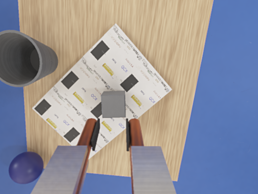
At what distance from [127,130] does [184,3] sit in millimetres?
233

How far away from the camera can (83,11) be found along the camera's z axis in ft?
0.89

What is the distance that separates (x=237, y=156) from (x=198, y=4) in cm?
28.7

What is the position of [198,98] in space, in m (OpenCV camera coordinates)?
(0.125, 0.004, 0.303)

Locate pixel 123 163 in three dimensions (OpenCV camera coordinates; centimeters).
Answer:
(-1.1, 13.5, 32.8)

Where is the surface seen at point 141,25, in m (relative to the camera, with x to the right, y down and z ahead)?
(0.021, -0.115, 0.276)

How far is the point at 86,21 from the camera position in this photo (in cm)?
27.3

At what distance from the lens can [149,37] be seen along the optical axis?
0.28m

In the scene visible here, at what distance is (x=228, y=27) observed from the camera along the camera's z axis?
0.28 m

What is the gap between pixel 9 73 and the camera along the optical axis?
0.756 feet

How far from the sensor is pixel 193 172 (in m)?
0.33

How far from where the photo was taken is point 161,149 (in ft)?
0.40

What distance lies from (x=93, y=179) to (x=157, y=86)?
23.1 centimetres

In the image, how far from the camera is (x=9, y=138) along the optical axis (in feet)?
1.03

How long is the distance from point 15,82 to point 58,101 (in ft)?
0.26

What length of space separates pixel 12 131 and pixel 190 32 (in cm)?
37.2

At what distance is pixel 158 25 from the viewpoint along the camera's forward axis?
0.907ft
